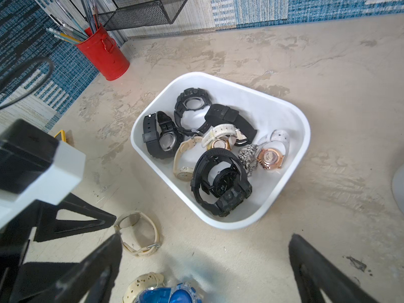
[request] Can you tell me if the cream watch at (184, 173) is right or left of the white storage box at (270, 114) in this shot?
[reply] Left
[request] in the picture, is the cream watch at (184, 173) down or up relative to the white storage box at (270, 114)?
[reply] Down
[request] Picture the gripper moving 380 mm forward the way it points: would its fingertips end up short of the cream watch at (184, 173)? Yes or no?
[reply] No
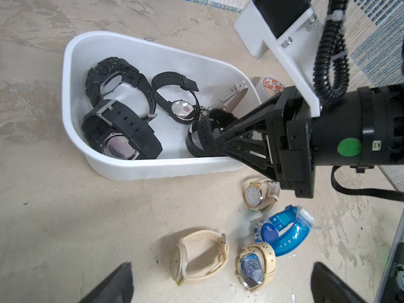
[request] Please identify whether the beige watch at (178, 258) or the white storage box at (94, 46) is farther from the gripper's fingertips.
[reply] The white storage box
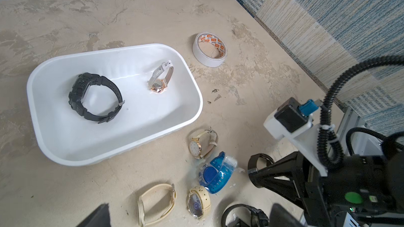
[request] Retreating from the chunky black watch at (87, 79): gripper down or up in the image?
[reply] Down
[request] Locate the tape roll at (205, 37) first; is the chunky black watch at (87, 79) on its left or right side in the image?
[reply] Left
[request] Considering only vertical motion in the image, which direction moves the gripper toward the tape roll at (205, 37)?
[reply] Up
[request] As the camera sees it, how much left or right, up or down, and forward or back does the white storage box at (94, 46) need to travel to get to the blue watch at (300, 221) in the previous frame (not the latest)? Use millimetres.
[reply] 227 mm to the right, 182 mm down and 5 mm forward
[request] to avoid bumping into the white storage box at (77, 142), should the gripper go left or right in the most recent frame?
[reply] Right
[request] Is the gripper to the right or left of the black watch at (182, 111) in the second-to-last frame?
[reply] Right
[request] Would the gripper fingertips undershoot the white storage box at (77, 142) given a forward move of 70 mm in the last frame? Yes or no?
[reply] Yes
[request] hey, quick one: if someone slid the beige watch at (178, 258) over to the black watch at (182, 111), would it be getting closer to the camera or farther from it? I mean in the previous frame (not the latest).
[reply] Farther
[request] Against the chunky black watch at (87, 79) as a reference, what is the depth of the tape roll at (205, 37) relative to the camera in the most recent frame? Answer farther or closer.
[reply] Farther
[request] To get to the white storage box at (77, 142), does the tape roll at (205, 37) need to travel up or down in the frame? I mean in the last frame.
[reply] Down
